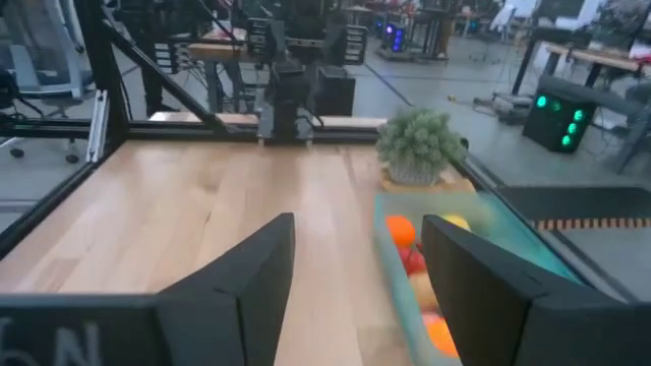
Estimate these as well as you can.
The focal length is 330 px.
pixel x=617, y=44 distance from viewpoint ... 10.6 feet
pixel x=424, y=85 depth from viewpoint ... 15.9 feet
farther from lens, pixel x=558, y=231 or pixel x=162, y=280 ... pixel x=558, y=231
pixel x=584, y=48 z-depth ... 10.9 feet
